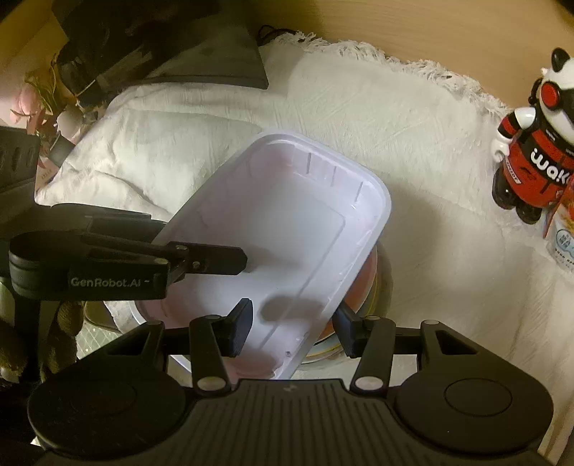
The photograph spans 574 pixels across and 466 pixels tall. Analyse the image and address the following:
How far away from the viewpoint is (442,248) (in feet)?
0.97

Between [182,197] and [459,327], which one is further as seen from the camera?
[182,197]

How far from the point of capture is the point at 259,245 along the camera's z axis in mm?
179

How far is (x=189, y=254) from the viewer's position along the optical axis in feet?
0.49

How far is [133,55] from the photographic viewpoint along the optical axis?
43.5 cm

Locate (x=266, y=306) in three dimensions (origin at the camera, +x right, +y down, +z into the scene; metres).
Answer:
(-0.015, 0.040, 0.168)

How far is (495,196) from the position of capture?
0.953 feet

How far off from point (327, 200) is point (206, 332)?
0.13 m

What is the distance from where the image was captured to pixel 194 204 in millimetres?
154

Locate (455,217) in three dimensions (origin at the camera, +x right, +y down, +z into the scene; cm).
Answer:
(21.7, -3.4, 30.3)

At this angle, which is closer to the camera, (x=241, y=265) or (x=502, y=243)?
(x=241, y=265)

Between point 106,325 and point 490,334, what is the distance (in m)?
0.60

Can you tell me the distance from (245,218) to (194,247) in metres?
0.04

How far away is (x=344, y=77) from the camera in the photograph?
1.134ft

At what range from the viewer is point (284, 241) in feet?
0.59

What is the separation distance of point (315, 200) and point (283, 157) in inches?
1.52

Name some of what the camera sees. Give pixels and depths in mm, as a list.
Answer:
- dark box (201, 61): 372 mm
- tray (287, 222): 183 mm

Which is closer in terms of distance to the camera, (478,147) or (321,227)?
(321,227)
